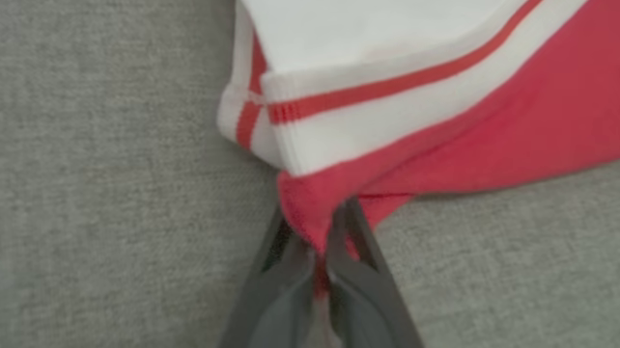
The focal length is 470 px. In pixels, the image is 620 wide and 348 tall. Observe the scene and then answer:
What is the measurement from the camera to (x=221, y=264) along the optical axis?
0.094 m

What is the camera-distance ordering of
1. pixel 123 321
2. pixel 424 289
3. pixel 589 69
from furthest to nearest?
pixel 589 69 > pixel 424 289 > pixel 123 321

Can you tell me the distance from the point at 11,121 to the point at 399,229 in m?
0.084

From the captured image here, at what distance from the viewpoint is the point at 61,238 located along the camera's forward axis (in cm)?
8.7

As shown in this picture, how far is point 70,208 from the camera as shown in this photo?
9.0 cm

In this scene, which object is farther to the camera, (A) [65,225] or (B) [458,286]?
(B) [458,286]

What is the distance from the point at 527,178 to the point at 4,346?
0.123 meters

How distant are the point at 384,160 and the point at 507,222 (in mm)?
46

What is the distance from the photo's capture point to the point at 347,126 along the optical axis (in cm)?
9.3

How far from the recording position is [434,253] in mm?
110

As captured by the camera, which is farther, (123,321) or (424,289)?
(424,289)

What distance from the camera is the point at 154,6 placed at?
0.116m

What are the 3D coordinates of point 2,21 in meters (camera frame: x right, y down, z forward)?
(-0.067, -0.033, 0.102)

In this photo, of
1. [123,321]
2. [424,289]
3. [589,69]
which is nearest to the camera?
[123,321]

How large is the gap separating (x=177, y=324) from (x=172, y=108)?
4.6 centimetres

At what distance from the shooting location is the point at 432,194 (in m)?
0.118

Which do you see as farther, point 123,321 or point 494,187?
point 494,187

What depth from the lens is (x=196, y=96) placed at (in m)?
0.108

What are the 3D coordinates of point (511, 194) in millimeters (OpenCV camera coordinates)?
(55, 6, 126)

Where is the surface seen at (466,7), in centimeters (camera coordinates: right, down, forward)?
(4.0, -4.3, 11.8)

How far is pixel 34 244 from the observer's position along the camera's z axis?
0.281 ft

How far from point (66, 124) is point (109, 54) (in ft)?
0.066
